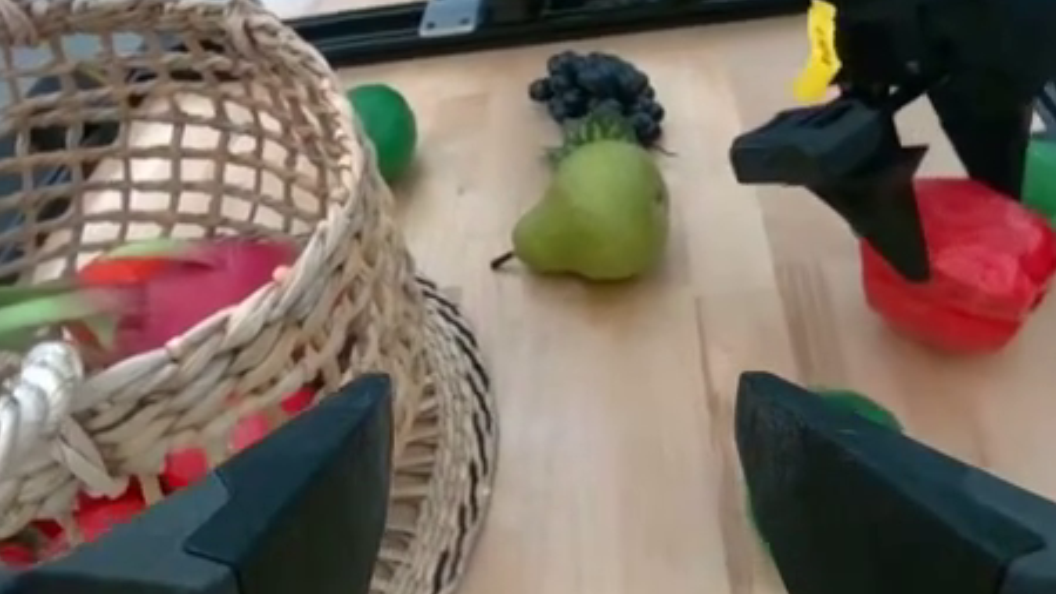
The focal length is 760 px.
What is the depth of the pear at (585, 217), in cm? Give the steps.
True size ≈ 7.8 cm
Opposite edges: (577, 275), (596, 141)
Apparent size = √((596 − 577)² + (275 − 141)²) = 135 px
Distance = focal length × true size ÷ apparent size = 760 × 7.8 ÷ 135 = 43.9 cm
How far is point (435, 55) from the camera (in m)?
0.68
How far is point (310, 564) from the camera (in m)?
0.07
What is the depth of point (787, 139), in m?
0.30
